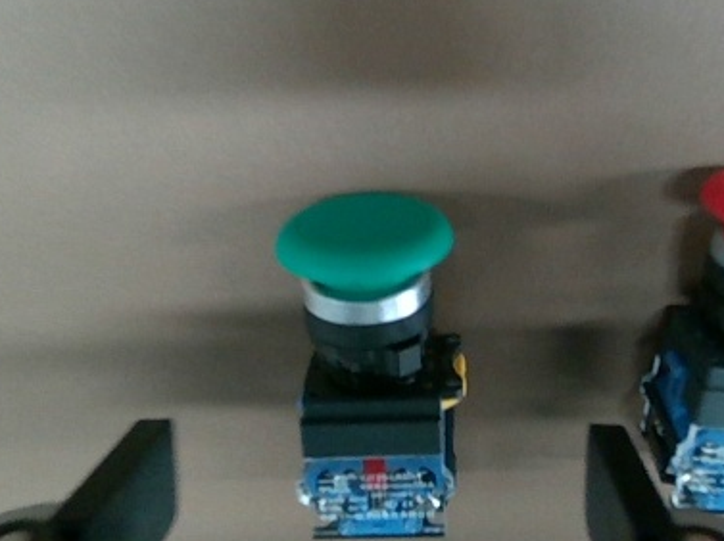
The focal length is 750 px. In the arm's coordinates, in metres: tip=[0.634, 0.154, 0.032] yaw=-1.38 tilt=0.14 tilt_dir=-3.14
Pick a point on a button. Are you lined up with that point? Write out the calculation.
Button: at (367, 290)
Where the gripper would land: (389, 435)
Offset right in the picture ≈ -0.004 m
Offset up in the picture ≈ 0.035 m
Picture right, in the arm's axes = (cos(yaw), sin(yaw)) = (cos(-1.38), sin(-1.38)) = (0.190, -0.982)
Picture up, in the arm's axes = (-sin(yaw), cos(yaw)) = (0.982, 0.190)
Move = offset right × picture right + offset up × picture up = -0.004 × (0.190, -0.982) + 0.035 × (0.982, 0.190) = (0.034, 0.011) m
Target = tip + move = (0.634, 0.154) + (0.034, 0.011) = (0.668, 0.165) m
Distance to move = √(0.034² + 0.011²) = 0.036 m
Lined up (within 0.02 m)? 0.036 ≥ 0.02, so no
